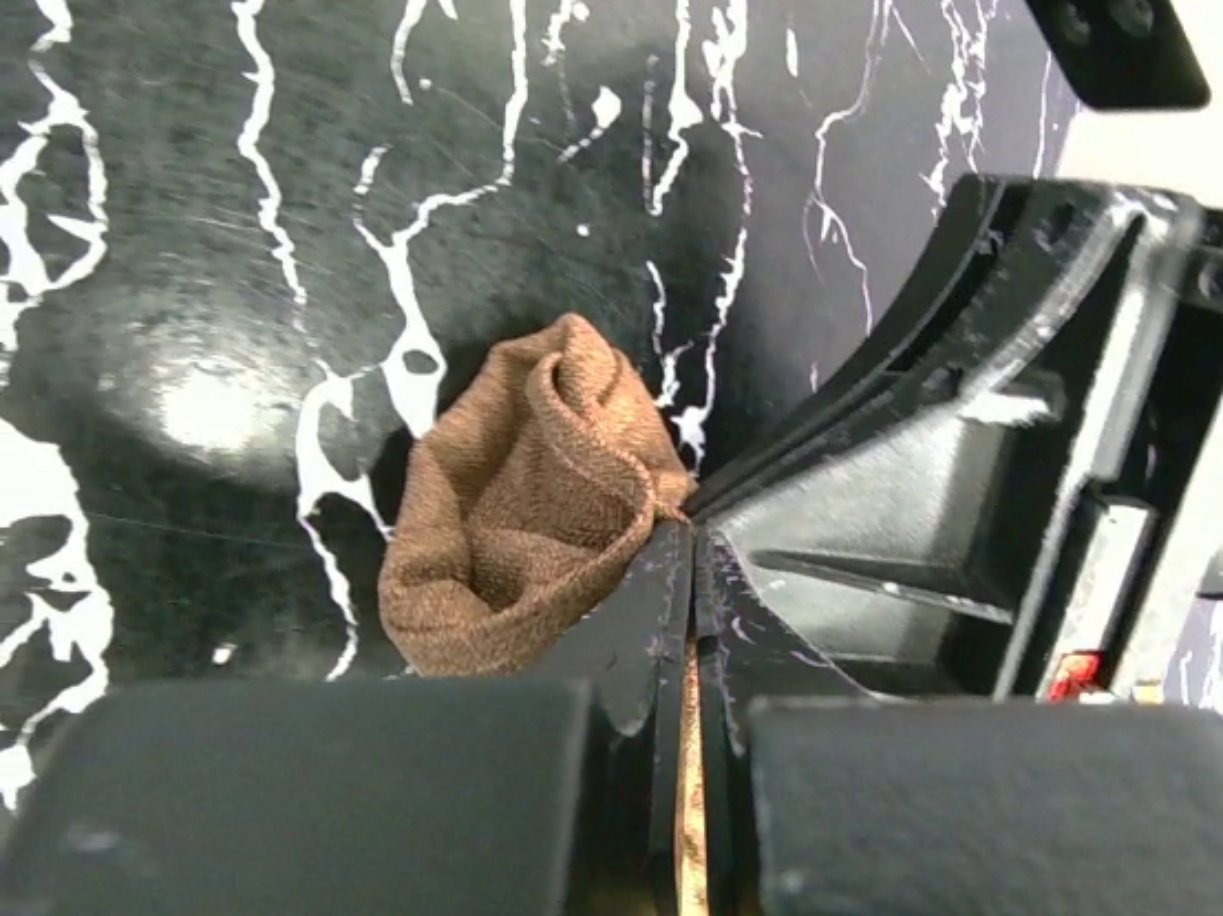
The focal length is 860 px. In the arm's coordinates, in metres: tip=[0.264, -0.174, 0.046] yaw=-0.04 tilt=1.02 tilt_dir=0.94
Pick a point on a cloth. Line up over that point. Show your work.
Cloth: at (541, 480)
Going straight down, the gripper lands at: (698, 550)
Error right in the picture ~ -0.019 m
Error up in the picture ~ 0.011 m
Picture right, in the arm's axes = (cos(yaw), sin(yaw)) = (cos(-0.04), sin(-0.04)) = (0.999, -0.040)
Picture up, in the arm's axes = (-sin(yaw), cos(yaw)) = (0.040, 0.999)
Move = error right * picture right + error up * picture up = -0.019 * (0.999, -0.040) + 0.011 * (0.040, 0.999) = (-0.019, 0.012) m
Goal = tip + move = (0.264, -0.174) + (-0.019, 0.012) = (0.245, -0.162) m
Distance to move = sqrt((-0.019)**2 + 0.012**2) = 0.022 m
Already lined up (within 0.02 m)? 0.022 >= 0.02, so no
